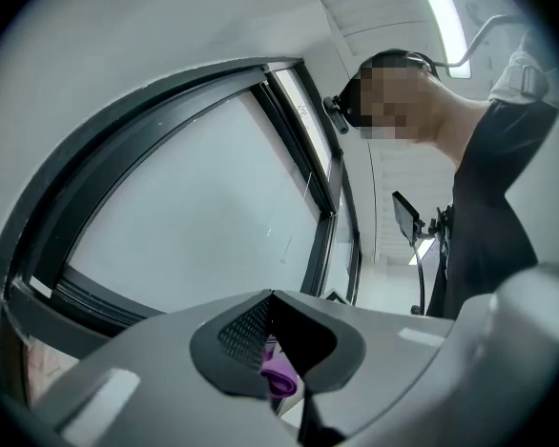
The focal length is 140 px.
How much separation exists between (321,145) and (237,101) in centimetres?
114.3

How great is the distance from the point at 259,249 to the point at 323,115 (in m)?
1.442

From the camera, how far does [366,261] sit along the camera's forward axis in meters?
3.550

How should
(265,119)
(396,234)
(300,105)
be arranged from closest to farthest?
(265,119)
(300,105)
(396,234)

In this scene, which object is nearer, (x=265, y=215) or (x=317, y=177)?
(x=265, y=215)

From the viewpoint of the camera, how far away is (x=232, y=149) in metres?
0.390

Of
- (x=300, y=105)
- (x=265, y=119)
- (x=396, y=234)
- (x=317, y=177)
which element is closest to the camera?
(x=265, y=119)

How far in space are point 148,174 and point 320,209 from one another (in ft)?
2.960

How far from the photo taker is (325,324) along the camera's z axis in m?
0.062

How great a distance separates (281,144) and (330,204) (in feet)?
1.578

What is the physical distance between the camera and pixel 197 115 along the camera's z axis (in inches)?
9.72

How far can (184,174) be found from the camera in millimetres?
276

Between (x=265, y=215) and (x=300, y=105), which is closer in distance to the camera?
(x=265, y=215)

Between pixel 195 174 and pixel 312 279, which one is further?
pixel 312 279

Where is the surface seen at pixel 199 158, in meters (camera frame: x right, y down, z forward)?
(-0.194, -0.160, 0.306)

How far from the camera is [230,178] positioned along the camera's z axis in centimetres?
38.8

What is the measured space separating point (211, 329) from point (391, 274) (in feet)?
14.413

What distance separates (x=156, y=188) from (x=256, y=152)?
0.347 metres

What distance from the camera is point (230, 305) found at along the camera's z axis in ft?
0.258

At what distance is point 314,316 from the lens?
0.069 meters

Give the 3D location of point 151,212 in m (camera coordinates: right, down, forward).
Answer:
(-0.247, -0.022, 0.219)

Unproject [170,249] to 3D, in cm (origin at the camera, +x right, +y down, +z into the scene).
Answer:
(-22.5, 5.4, 25.0)

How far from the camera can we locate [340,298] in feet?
0.900
